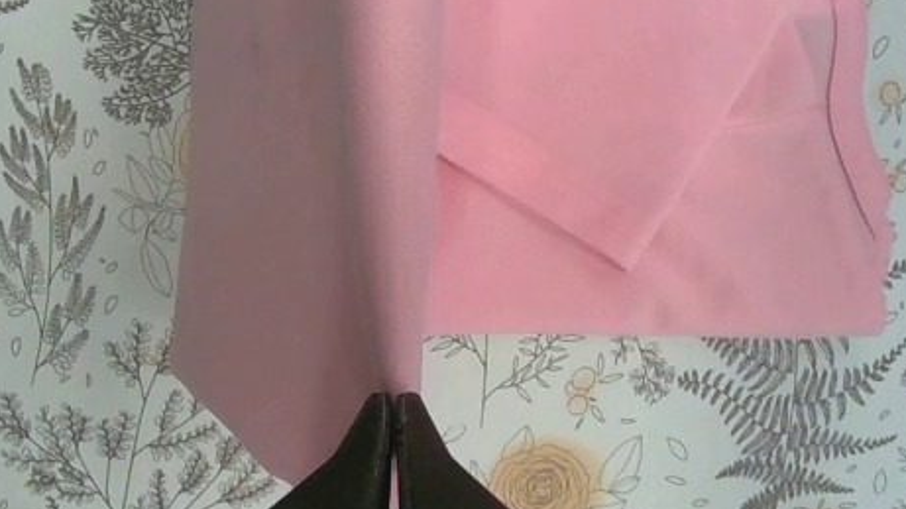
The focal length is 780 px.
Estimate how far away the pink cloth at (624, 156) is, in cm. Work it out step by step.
Real span: about 25.2 cm
Endpoints: (191, 156), (875, 156)
Span in pixels = 875 - 191 = 684 px
Depth = focal length * real span / span in pixels = 780 * 25.2 / 684 = 28.7 cm
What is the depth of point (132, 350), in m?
0.28
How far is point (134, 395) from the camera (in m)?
0.28
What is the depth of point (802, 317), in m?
0.30
